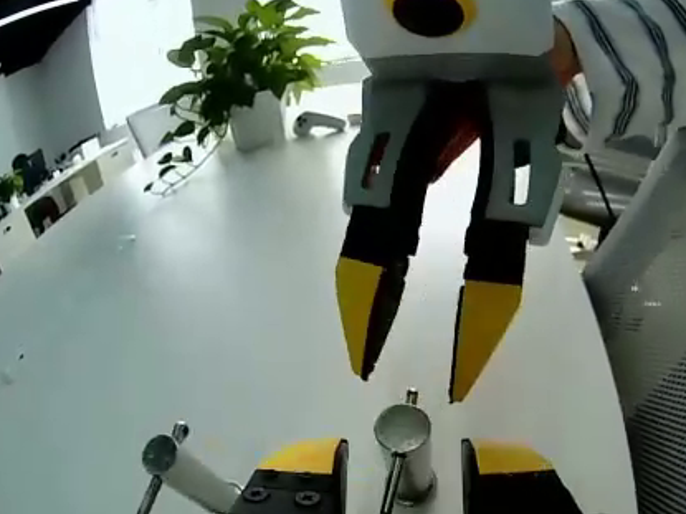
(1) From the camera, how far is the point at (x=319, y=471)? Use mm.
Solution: The depth is 85 millimeters.
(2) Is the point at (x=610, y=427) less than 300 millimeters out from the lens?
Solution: yes
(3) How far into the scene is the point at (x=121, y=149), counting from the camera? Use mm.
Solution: Approximately 2564 millimeters.
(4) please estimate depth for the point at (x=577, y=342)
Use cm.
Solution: Looks like 19.2 centimeters.
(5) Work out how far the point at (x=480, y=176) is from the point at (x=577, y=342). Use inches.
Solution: Around 6.1 inches.
